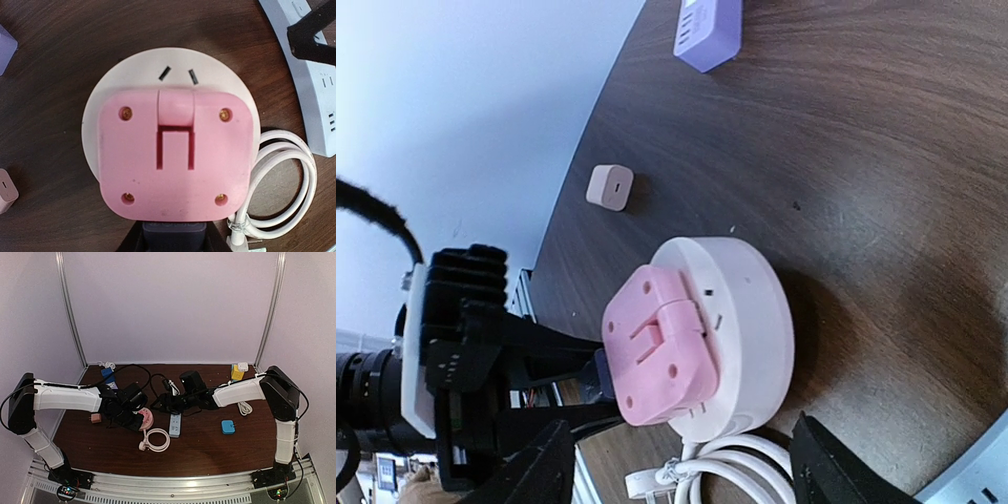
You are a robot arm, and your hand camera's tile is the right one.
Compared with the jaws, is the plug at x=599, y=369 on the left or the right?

Left

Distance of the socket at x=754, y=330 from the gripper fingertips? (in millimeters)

52 mm

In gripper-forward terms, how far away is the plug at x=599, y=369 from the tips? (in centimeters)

6.9 cm

